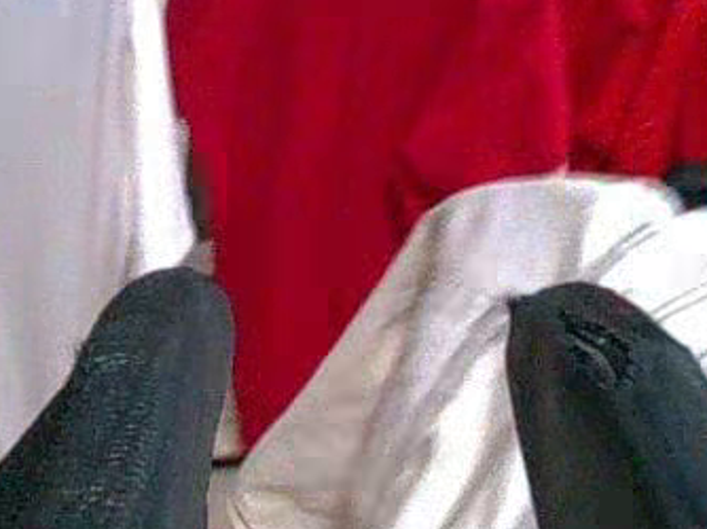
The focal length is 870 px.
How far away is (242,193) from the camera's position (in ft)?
3.01

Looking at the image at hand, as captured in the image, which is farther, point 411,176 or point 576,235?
point 411,176

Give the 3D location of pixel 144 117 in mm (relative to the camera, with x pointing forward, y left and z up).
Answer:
(654, 161, 113)

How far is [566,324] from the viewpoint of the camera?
88mm

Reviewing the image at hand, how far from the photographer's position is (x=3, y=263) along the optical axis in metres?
0.79

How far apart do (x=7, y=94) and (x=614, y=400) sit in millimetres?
707

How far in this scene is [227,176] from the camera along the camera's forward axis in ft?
3.01

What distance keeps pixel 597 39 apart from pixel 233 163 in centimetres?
37.9

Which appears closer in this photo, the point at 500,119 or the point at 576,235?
the point at 576,235

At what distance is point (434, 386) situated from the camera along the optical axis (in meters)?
0.45

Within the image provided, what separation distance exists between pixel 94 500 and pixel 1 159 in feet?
2.41

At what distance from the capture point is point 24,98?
69.0 centimetres

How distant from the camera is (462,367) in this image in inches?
17.27

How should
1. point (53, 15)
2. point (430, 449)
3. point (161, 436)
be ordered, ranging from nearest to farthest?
point (161, 436) < point (430, 449) < point (53, 15)

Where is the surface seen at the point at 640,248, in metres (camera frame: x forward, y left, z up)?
(0.408, -0.132, 0.007)

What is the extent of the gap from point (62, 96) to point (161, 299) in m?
0.64

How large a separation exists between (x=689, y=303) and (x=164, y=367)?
13.20 inches

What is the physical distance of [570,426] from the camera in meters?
0.08

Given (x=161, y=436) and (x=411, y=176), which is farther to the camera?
(x=411, y=176)

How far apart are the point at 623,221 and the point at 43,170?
19.45 inches

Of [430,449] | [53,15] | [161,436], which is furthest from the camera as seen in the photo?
[53,15]

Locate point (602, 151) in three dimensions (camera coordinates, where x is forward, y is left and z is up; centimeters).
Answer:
(80.9, -22.8, 10.4)

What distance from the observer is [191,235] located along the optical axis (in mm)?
727
